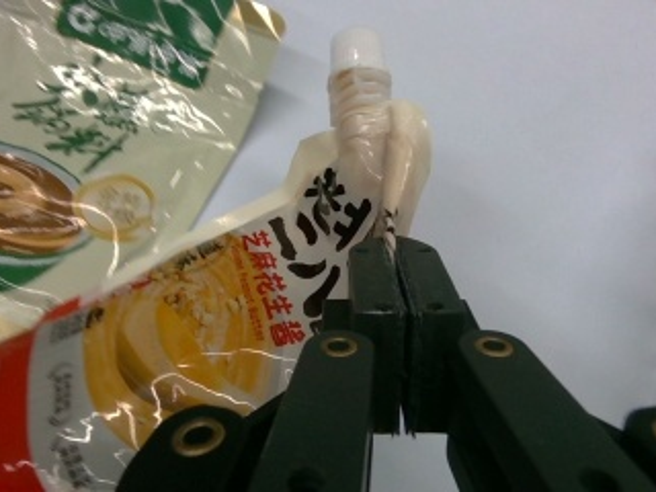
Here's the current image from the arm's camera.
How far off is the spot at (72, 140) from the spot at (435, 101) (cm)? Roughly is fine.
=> 18 centimeters
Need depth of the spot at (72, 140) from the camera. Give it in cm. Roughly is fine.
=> 19 centimeters
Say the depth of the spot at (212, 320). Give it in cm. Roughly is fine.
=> 13 centimeters
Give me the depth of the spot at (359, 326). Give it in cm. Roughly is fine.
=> 8 centimeters
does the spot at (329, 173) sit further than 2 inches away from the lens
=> Yes
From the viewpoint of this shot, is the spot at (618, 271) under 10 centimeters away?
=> No
